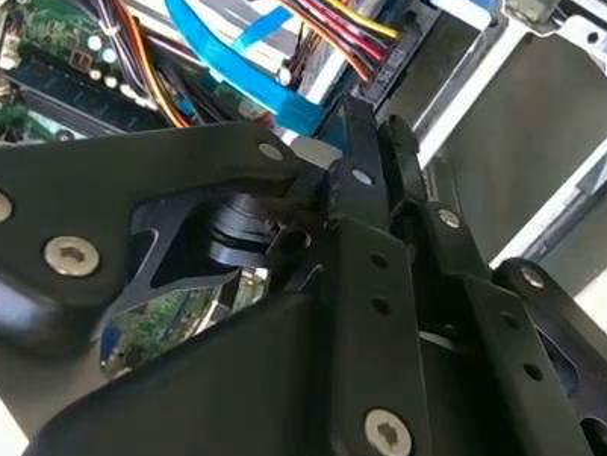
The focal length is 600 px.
Q1. The spot at column 518, row 400 — depth in mm?
A1. 81 mm

Q2. Relative to the camera, is the spot at column 565, row 447 nearer than the spot at column 436, row 129? Yes or no?
A2. yes

Q3. How far away does the spot at column 462, row 371 sit from the point where this was shot in mm?
A3. 93 mm

Q4. Can you tell how far the spot at column 388, row 87 is from the camera in mm?
A4. 175 mm

Q5. Determine whether the spot at column 135, row 426 or the spot at column 529, row 0 is closer to the camera.
A5. the spot at column 135, row 426

Q6. Tell me how far it is between the spot at column 462, row 371 and the spot at column 529, row 0. [mm]
A6. 113 mm

